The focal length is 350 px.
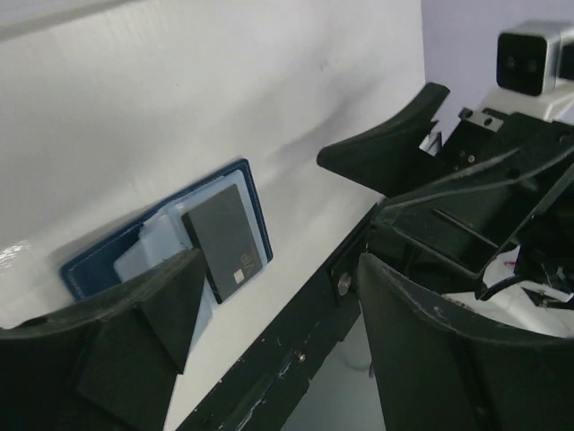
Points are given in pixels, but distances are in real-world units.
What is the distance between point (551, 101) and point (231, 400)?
354 millimetres

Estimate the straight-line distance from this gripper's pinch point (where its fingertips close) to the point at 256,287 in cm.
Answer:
19.3

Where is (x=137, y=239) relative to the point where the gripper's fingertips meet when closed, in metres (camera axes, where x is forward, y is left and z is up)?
(0.079, 0.096, 0.003)

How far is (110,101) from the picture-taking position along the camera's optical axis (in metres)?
0.21

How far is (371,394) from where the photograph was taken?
529 mm

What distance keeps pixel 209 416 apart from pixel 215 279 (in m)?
0.13

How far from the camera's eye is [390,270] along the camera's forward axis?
0.381 ft

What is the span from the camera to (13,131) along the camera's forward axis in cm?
17.4

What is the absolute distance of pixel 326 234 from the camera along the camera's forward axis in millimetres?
414

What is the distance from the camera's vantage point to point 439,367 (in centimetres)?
6.4

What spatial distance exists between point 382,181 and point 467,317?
22.6 centimetres

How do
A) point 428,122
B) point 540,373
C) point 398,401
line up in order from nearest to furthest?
point 540,373, point 398,401, point 428,122

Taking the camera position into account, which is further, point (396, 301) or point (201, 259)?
point (201, 259)

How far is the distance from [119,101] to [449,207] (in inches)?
8.14

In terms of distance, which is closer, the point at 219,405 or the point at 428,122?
the point at 428,122

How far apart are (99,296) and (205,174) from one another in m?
0.18

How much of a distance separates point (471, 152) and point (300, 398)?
33.5 cm

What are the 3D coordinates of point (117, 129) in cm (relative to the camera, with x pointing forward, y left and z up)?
(21.3, 10.6, 5.4)

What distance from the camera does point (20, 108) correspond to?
6.88 inches

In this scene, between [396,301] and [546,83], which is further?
[546,83]

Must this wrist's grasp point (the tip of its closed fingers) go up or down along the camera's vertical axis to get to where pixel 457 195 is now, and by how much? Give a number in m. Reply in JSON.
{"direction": "up", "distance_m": 0.030}

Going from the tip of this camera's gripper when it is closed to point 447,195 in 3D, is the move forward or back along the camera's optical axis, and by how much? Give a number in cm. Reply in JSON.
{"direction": "forward", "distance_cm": 4.8}

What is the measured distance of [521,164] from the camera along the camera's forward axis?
0.19m

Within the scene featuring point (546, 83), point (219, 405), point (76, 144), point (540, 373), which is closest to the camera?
point (540, 373)

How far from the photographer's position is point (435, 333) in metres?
0.07

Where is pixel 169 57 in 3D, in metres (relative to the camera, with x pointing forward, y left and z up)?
(0.231, 0.080, 0.106)

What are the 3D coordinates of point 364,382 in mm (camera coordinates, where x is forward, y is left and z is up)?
(536, -113, -251)
